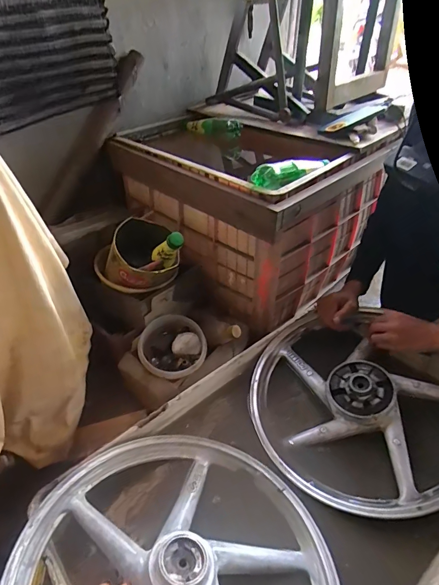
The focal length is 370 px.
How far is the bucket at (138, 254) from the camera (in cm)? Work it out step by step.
Endpoints: (94, 258), (179, 257)
Physical size ≈ 20.1 cm
Apparent size = sqrt((179 - 94)^2 + (258 - 257)^2) = 85 px
Depth = focal length * physical size / apparent size = 370 * 20.1 / 85 = 87.5 cm
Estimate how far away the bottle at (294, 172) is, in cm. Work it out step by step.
Endpoints: (251, 174), (329, 163)
Physical size ≈ 17.3 cm
Apparent size = sqrt((329 - 251)^2 + (174 - 163)^2) = 79 px
Depth = focal length * physical size / apparent size = 370 * 17.3 / 79 = 81.0 cm
